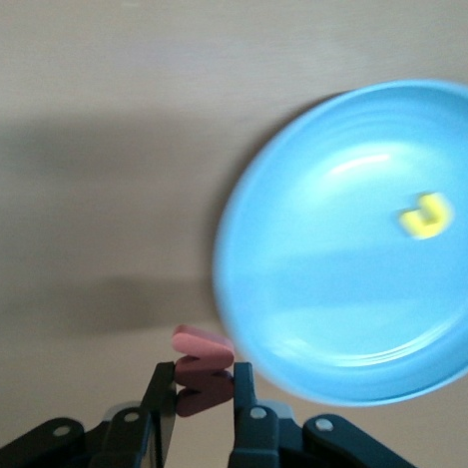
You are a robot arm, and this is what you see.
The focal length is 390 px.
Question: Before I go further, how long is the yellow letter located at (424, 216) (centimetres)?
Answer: Approximately 2.9 cm.

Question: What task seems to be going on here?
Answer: Putting letters on a plate

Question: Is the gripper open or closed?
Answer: The gripper is closed around a pink letter.

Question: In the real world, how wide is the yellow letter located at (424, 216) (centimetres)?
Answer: Approximately 2.0 cm.

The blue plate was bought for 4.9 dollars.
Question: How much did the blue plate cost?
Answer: The blue plate cost 4.9 dollars.

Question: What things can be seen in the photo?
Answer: Blue plate, yellow letter, pink letter, black gripper, table

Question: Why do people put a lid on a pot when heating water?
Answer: A lid keeps the heat in so the water boils faster.

